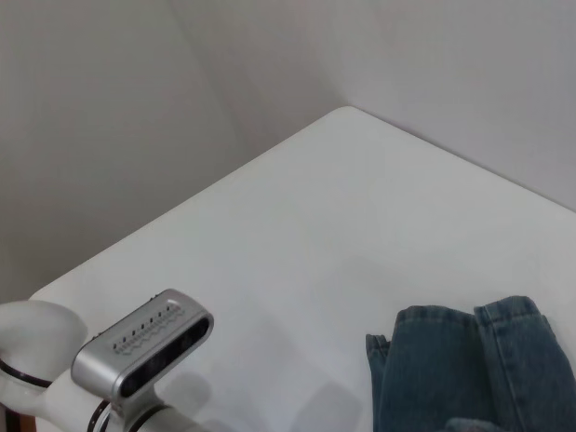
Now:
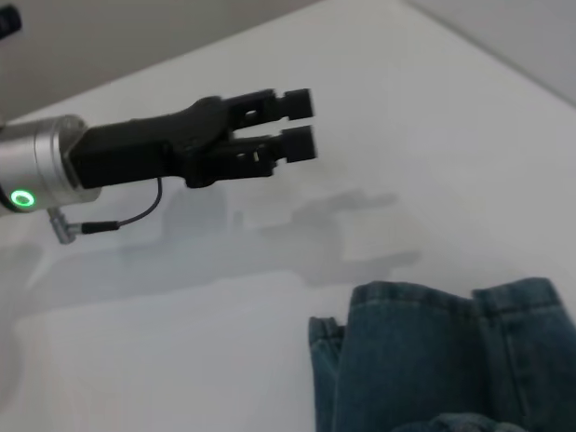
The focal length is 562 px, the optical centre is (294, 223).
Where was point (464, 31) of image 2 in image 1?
[417, 135]
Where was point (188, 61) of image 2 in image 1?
[213, 193]
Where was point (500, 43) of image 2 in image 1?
[443, 141]
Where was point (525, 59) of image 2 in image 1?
[462, 151]
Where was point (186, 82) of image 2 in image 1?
[215, 210]
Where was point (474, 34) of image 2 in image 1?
[424, 137]
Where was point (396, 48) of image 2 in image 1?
[369, 156]
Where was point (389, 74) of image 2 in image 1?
[367, 178]
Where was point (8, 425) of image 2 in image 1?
out of view
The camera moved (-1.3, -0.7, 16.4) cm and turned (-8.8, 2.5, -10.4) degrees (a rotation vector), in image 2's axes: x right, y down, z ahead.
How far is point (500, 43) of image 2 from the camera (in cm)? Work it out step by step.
Match in image 1: (443, 141)
Lens distortion: small
With the camera's turn undone = (443, 141) rotated by (8.8, -2.5, 10.4) degrees = (442, 79)
Parallax in x = 442 − 500 = -58 px
Pixels from centre = 442 − 294 = 148 px
Depth = (focal length × move right − pixels from centre × move ahead) ÷ parallax = (562 × (-1.3) − 148 × 16.4) ÷ (-58) = (-730.6 − 2427.2) ÷ (-58) = -3157.8 ÷ (-58) = 54.4 cm
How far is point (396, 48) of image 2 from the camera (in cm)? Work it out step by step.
Match in image 1: (369, 156)
Lens distortion: small
With the camera's turn undone = (369, 156) rotated by (8.8, -2.5, 10.4) degrees = (365, 80)
Parallax in y = 80 − 48 = 32 px
Pixels from centre = 80 − 223 = -143 px
Depth = (focal length × move down − pixels from centre × move ahead) ÷ parallax = (562 × (-0.7) − (-143) × 16.4) ÷ 32 = (-393.4 − (-2345.2)) ÷ 32 = 1951.8 ÷ 32 = 61.0 cm
